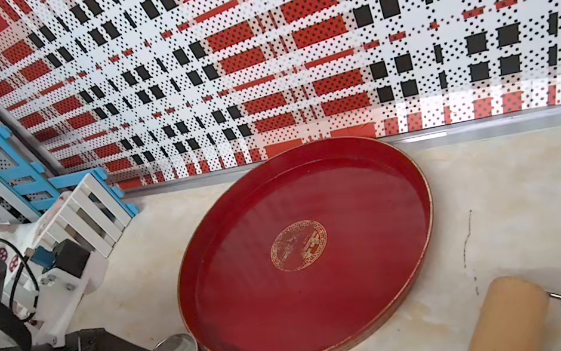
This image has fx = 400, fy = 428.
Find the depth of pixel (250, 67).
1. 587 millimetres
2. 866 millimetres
1.
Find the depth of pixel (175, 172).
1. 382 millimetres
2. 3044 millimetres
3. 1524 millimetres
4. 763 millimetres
4.
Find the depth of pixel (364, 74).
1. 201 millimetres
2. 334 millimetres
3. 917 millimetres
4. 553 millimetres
4.
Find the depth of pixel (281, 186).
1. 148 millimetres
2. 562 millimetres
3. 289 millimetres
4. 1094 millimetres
2.
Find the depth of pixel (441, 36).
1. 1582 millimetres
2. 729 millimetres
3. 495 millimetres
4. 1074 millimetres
3.
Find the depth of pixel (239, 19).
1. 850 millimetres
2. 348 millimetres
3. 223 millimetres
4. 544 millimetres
4.
